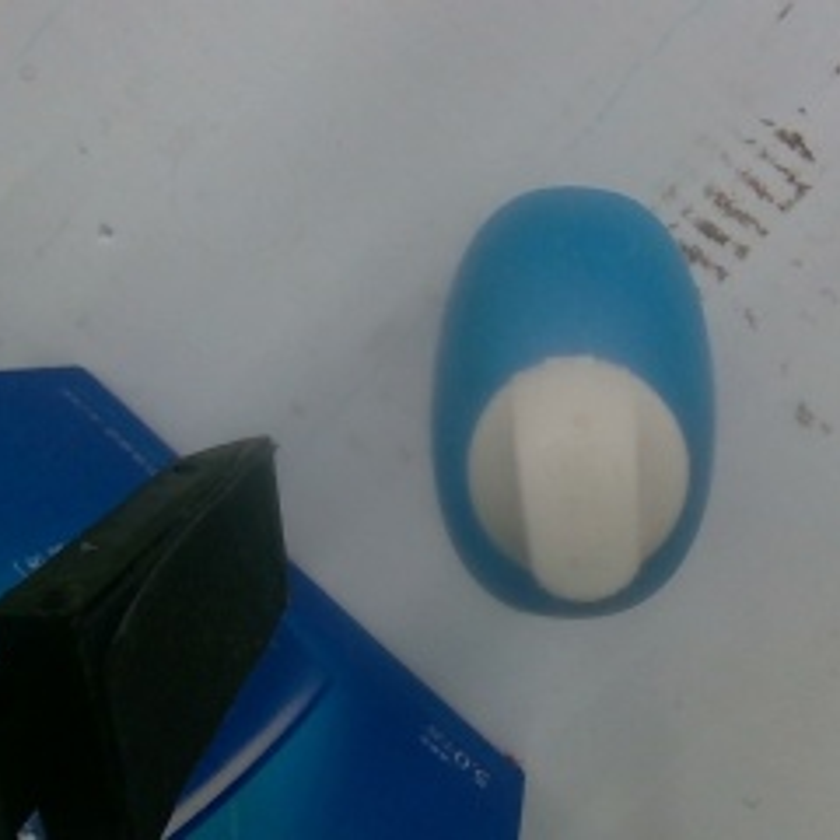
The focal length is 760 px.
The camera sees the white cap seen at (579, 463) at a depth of 0.10 m.
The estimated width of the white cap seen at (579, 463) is 0.03 m.
